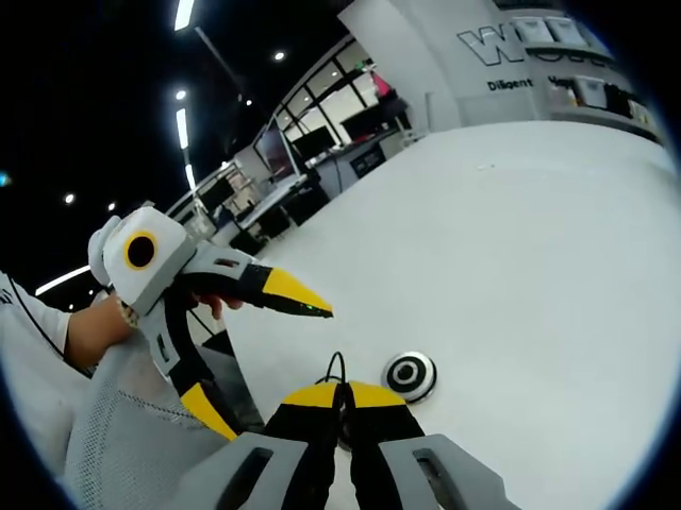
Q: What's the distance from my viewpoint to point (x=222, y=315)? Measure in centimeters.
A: 45.8
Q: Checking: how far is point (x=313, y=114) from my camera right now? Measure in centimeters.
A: 328.7
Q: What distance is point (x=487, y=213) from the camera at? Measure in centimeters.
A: 27.1
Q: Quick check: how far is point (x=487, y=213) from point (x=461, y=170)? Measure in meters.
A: 0.217
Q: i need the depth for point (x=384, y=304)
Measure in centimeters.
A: 24.9
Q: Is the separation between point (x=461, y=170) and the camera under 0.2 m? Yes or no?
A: No.
